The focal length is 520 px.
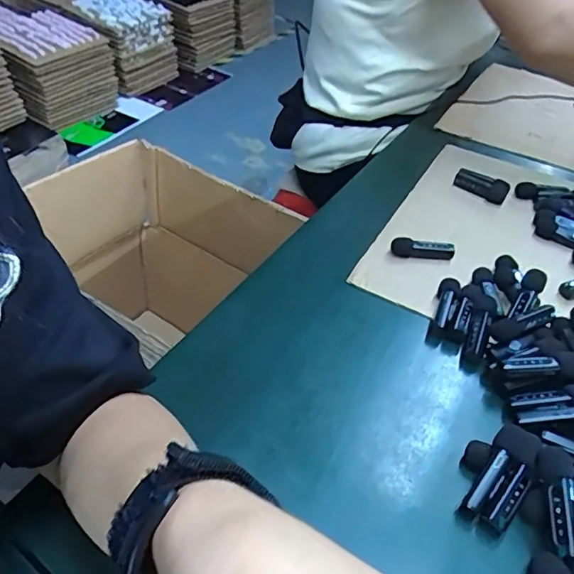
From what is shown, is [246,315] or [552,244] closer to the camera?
[246,315]

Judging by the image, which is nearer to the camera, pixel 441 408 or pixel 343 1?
pixel 441 408

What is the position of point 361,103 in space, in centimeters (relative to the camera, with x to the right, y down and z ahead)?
(13.0, -32.1, 91.0)

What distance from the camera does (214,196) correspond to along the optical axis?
78.9cm

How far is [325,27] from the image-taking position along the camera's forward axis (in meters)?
0.898

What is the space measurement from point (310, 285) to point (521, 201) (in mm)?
318

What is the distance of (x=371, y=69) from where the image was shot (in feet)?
2.855

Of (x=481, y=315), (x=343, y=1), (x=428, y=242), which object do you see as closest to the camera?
(x=481, y=315)

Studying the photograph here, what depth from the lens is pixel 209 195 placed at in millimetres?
795

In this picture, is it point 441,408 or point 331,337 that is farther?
point 331,337

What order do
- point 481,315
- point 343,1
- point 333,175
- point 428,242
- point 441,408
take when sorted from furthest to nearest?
1. point 333,175
2. point 343,1
3. point 428,242
4. point 481,315
5. point 441,408

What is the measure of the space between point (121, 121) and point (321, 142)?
1.599 meters

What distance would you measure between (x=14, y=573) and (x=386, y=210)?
0.507m

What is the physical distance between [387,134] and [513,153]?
0.237 m

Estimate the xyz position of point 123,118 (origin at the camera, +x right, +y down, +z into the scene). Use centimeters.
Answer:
(-72.5, -74.4, 230.3)

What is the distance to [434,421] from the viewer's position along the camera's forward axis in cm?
40.2

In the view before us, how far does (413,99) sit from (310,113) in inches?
7.53

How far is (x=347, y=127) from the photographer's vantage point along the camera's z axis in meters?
0.941

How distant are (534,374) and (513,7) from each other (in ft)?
1.628

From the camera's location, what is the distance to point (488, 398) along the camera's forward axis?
449 mm

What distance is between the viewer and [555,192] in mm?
645

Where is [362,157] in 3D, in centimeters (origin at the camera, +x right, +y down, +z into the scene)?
(13.7, -23.4, 93.9)

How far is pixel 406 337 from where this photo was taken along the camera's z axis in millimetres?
476
